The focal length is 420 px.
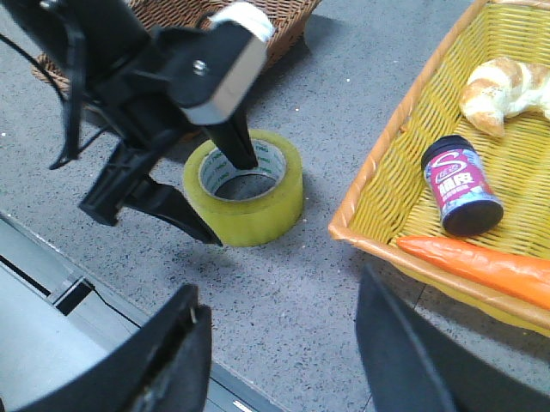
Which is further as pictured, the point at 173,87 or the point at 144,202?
the point at 144,202

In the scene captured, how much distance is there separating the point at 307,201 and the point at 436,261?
0.458 feet

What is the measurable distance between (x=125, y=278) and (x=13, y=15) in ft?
0.753

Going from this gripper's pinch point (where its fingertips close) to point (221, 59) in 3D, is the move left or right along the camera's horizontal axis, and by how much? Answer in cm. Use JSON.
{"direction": "left", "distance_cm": 3.0}

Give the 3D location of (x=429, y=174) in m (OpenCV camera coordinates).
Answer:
(0.138, -0.019, 0.375)

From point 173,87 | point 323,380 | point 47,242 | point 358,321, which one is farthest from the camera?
point 47,242

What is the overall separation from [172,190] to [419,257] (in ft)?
0.635

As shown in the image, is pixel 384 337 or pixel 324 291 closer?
pixel 384 337

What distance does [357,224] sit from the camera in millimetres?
325

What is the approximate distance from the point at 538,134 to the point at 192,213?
0.360 metres

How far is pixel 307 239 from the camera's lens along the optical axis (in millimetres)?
389

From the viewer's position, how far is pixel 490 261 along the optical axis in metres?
0.311

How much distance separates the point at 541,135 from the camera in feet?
1.421

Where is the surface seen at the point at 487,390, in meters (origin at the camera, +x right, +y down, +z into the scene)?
(0.032, 0.029, 0.064)

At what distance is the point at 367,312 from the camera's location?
0.102 metres

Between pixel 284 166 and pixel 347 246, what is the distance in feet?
0.307

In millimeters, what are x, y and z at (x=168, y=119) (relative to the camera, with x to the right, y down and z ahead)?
(-65, -48, 265)

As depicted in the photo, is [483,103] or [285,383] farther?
[483,103]

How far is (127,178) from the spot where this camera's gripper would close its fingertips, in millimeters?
184

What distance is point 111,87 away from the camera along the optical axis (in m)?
0.241

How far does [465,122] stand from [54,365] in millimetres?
1256

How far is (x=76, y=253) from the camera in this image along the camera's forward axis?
40.1 cm

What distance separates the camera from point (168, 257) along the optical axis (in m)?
0.390

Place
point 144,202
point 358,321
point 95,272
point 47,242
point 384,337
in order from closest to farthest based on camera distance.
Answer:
point 384,337 < point 358,321 < point 144,202 < point 95,272 < point 47,242

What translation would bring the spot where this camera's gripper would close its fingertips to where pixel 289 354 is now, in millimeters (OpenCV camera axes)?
(10, 88, 205)

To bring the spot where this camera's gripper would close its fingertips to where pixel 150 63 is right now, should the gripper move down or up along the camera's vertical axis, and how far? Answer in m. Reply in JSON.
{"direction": "up", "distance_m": 0.107}

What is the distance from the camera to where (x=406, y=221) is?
0.376 m
